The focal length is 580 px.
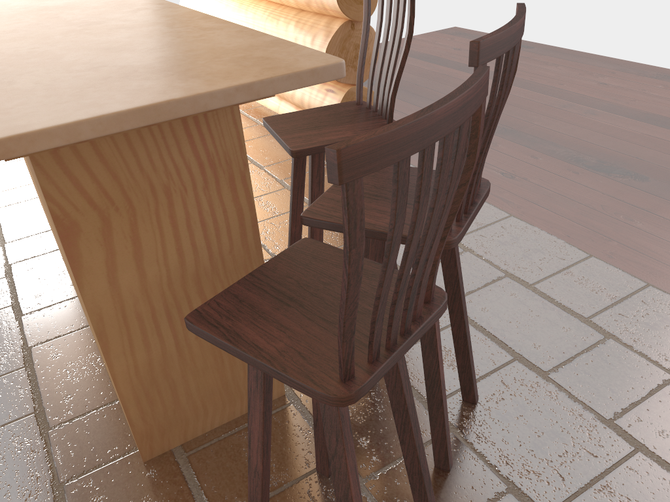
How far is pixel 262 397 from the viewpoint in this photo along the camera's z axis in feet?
4.26

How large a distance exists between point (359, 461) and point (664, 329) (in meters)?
1.36

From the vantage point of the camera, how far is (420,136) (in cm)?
78

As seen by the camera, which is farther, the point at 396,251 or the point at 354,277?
the point at 396,251

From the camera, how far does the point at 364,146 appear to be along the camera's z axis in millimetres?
718

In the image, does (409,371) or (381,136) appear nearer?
(381,136)

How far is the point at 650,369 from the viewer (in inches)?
84.3

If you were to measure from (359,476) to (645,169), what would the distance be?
2771 millimetres

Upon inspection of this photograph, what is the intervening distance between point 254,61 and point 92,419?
1488 mm

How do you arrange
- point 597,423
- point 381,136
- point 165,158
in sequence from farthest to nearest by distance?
point 597,423 → point 165,158 → point 381,136

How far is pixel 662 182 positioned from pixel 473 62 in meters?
2.80

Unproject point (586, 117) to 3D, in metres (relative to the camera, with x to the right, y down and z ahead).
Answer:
(1.89, -1.00, 4.35)

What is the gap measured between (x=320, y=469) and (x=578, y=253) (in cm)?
172

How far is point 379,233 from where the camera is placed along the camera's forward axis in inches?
57.0

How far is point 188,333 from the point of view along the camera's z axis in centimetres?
182

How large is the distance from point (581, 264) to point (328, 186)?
5.19ft

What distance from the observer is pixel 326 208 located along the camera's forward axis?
157cm

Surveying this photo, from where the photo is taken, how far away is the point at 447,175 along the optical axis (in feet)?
2.97

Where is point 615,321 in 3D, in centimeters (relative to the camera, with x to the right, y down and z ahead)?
(115, 29, 238)

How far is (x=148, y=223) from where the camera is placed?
1590 mm

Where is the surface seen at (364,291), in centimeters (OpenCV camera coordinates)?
(6, 9, 123)

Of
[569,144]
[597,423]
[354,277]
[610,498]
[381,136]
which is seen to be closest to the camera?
[381,136]

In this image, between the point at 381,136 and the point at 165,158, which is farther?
the point at 165,158
